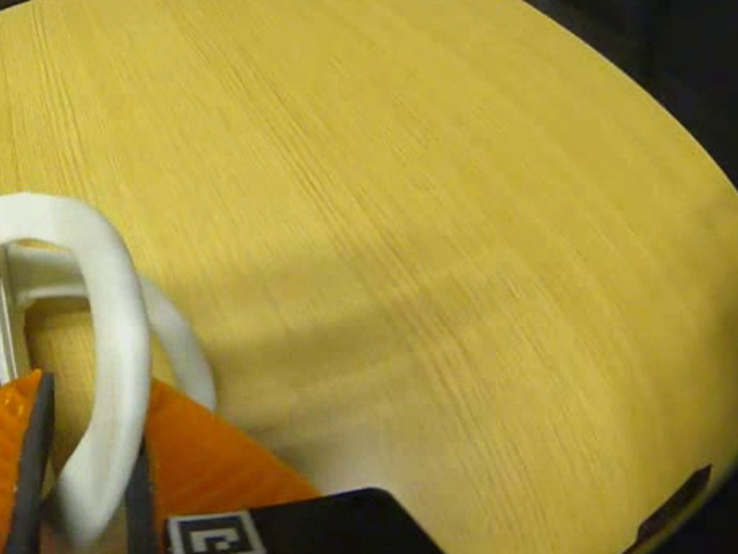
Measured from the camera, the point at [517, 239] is 12 in away.
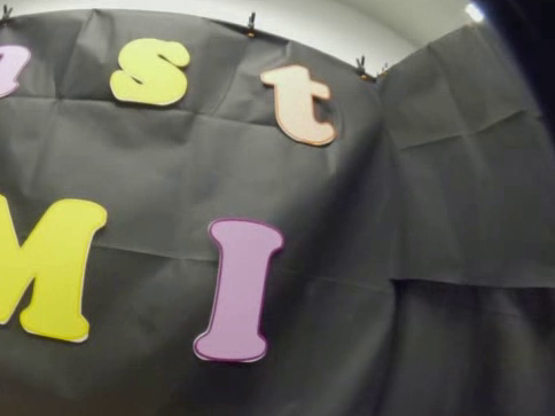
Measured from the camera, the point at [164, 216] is 29 in away.
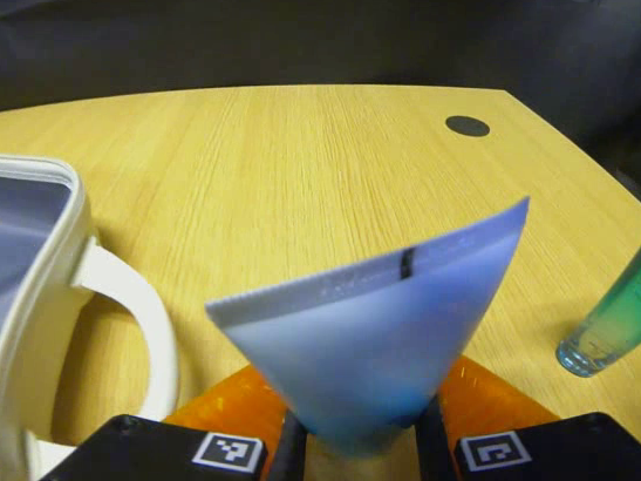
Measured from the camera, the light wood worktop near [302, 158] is 13 in away.
